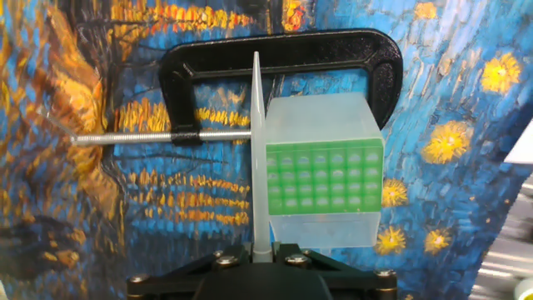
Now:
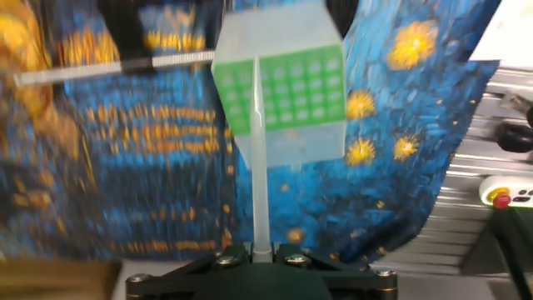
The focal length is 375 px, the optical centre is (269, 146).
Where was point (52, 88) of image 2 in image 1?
[102, 149]
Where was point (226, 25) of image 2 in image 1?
[272, 108]
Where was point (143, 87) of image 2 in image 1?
[186, 156]
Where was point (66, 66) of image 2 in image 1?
[119, 130]
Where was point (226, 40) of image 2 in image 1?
[271, 122]
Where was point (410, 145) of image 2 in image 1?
[441, 238]
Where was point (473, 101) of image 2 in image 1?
[507, 200]
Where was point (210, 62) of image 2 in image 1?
[251, 138]
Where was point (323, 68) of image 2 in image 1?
[363, 159]
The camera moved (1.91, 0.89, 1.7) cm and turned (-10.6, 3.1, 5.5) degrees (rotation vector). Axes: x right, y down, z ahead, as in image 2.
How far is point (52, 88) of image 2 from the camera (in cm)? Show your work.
Match in image 1: (102, 149)
Lens distortion: small
Corrected for the turn = (102, 149) rotated by (10.6, -3.1, -5.5) degrees = (73, 96)
Shift in x = 73 - 52 = 21 px
Pixels from centre = 73 - 269 = -196 px
Depth = (focal length * move right - pixels from centre * move ahead) / shift = (375 * 1.91 - (-196) * 1.7) / 21 = (716.25 - (-333.2)) / 21 = 1049.45 / 21 = 50.0 cm
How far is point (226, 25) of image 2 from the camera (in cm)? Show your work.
Match in image 1: (272, 108)
Lens distortion: small
Corrected for the turn = (272, 108) rotated by (10.6, -3.1, -5.5) degrees = (244, 37)
Shift in x = 244 - 226 = 18 px
Pixels from centre = 244 - 269 = -25 px
Depth = (focal length * move right - pixels from centre * move ahead) / shift = (375 * 1.91 - (-25) * 1.7) / 18 = (716.25 - (-42.5)) / 18 = 758.75 / 18 = 42.2 cm
